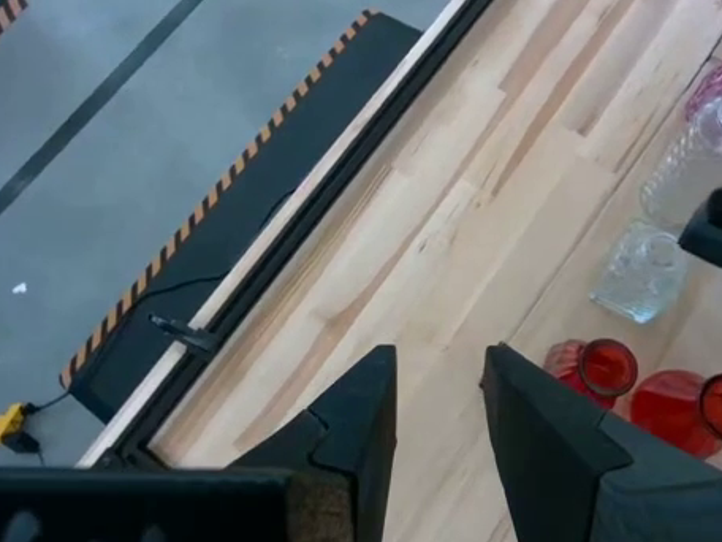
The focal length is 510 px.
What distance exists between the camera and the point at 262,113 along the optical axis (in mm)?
1692

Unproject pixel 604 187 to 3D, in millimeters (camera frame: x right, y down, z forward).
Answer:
(251, -86, 512)

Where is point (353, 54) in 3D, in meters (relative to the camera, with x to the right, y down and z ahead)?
(-0.020, -0.698, 1.673)

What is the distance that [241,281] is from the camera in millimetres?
533

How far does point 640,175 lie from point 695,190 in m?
0.124

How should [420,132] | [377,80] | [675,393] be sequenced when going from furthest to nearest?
[377,80] > [420,132] > [675,393]

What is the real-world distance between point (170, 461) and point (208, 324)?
134 millimetres

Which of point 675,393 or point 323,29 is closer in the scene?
point 675,393

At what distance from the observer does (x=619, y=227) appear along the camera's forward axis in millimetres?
492

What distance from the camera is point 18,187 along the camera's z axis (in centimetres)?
175.5

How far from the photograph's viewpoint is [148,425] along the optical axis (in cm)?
50.2

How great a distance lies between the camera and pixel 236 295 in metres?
0.529

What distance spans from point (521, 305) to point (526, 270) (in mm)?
36

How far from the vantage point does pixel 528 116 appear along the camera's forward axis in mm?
554

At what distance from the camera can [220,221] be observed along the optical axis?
154.7cm

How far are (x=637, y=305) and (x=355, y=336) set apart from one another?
255 millimetres

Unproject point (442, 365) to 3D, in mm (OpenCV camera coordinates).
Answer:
(78, 90, 481)

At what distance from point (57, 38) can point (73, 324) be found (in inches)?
43.78

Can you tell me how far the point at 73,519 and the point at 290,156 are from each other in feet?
5.243

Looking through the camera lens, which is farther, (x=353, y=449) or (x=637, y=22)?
(x=637, y=22)

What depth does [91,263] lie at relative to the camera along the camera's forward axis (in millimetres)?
1609

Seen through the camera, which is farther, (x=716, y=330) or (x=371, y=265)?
(x=371, y=265)

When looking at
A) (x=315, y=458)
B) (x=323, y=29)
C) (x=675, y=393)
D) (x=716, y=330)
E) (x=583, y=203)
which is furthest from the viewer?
(x=323, y=29)
